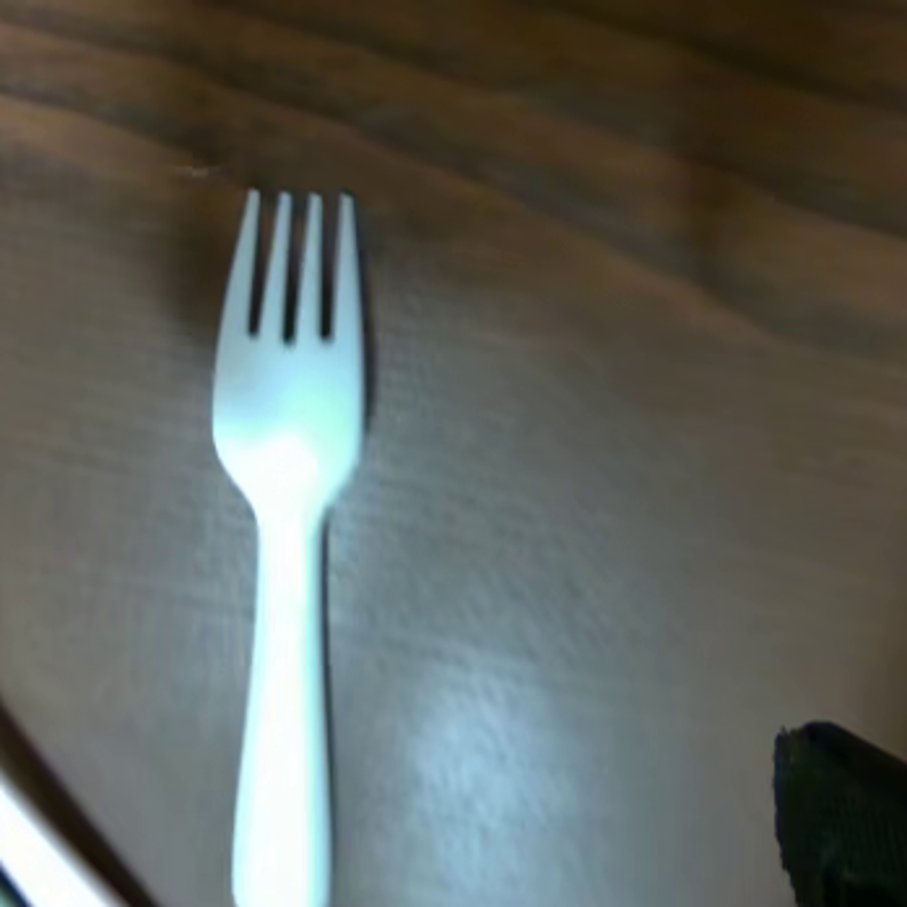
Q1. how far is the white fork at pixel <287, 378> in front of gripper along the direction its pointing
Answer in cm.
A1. 6.3

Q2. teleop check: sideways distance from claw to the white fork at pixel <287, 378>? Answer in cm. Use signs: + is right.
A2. -1.2

